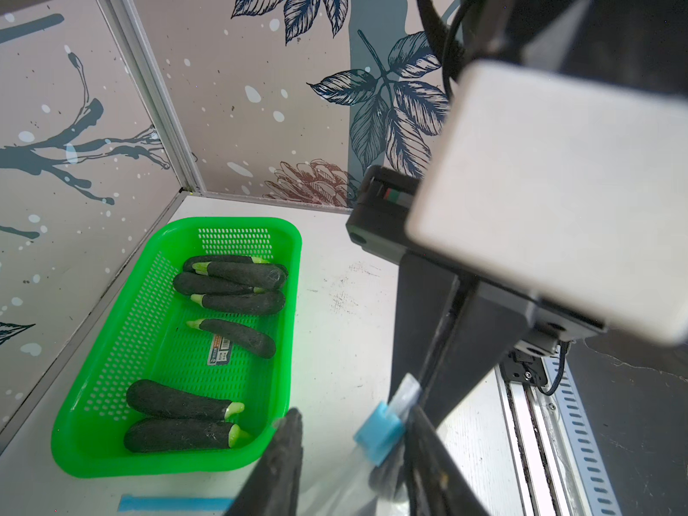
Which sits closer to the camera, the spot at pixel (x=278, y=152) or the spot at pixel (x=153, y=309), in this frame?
the spot at pixel (x=153, y=309)
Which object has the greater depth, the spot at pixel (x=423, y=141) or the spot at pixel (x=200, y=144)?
the spot at pixel (x=200, y=144)
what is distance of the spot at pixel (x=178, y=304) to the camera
roughly 21.2 inches
